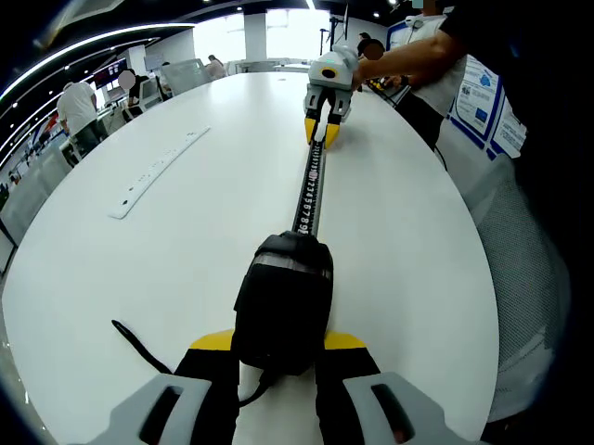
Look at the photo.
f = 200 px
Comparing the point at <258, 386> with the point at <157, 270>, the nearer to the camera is the point at <258, 386>.
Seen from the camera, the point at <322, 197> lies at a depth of 24.3 centimeters.
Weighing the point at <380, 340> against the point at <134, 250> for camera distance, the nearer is the point at <380, 340>.
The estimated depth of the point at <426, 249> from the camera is 19.7 centimeters.
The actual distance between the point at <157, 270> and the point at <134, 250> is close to 5.4 centimeters.
